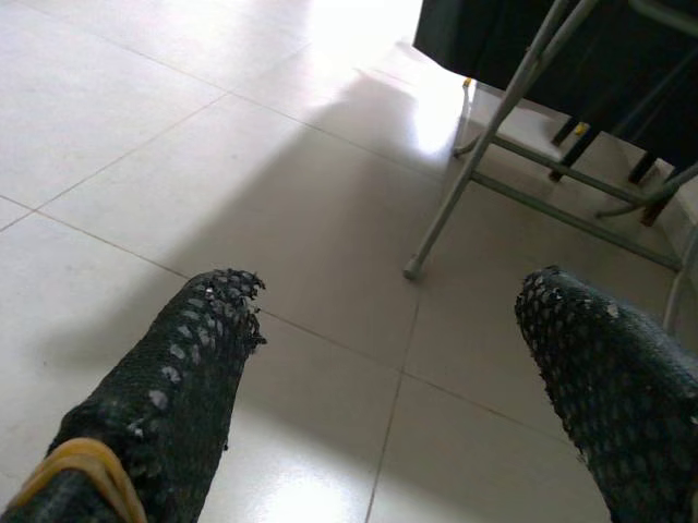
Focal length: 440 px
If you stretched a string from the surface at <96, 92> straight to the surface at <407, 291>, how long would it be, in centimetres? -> approx. 76.4 centimetres
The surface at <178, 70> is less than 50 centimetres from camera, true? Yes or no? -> no
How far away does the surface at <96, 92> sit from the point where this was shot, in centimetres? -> approx. 92.7 centimetres
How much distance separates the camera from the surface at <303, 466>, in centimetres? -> approx. 52.9 centimetres
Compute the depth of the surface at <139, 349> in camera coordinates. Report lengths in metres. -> approx. 0.066 metres
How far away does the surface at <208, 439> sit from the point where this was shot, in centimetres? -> approx. 7.1 centimetres
